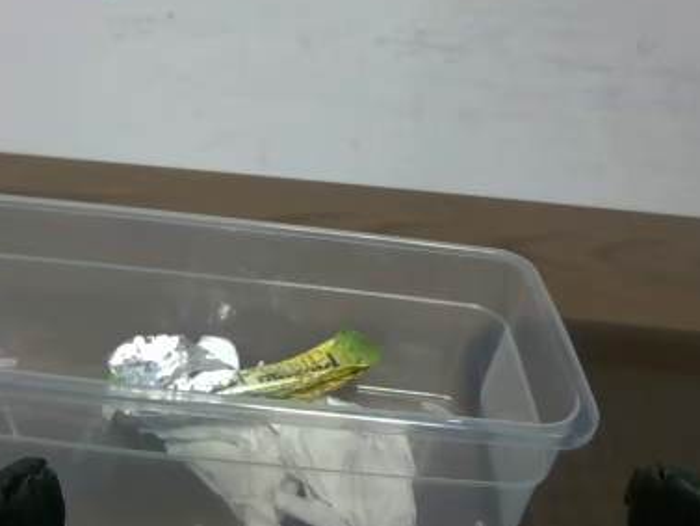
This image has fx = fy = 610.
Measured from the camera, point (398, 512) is 23.6 centimetres away.
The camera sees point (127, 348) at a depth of 33.0 centimetres.
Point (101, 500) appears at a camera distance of 23.6 centimetres.
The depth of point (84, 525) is 24.6 centimetres.
